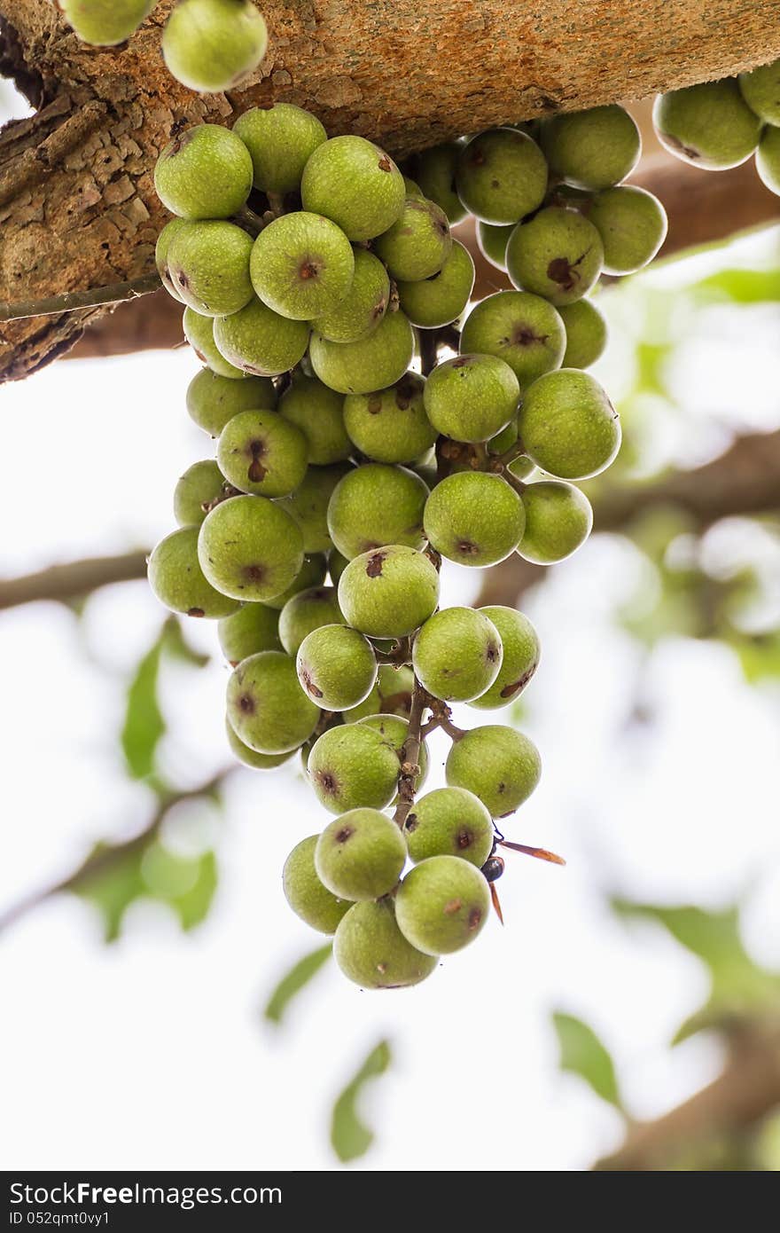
- check: width of the unripe fig at x=568, y=424 < 0.5 inches?
a. Yes
b. No
- b
- What distance is the unripe fig at x=568, y=424 from the camera at?
a. 4.4 inches
b. 9.2 inches
c. 19.0 inches
d. 39.5 inches
- c
- Let's figure out how wide the small twig at x=410, y=755 is.
- 0.2 inches
